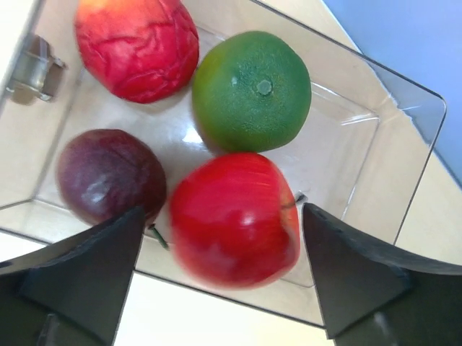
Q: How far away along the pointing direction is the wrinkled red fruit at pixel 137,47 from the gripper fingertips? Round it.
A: 5 centimetres more.
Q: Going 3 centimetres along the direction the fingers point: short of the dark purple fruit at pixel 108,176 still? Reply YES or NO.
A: NO
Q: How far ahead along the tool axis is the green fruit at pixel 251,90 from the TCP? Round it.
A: 5 centimetres more.
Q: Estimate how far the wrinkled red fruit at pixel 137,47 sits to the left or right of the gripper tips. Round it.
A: Something like 4 centimetres to the left.
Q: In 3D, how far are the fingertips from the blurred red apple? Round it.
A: About 2 centimetres.
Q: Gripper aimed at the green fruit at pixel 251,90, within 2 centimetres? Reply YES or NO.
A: NO
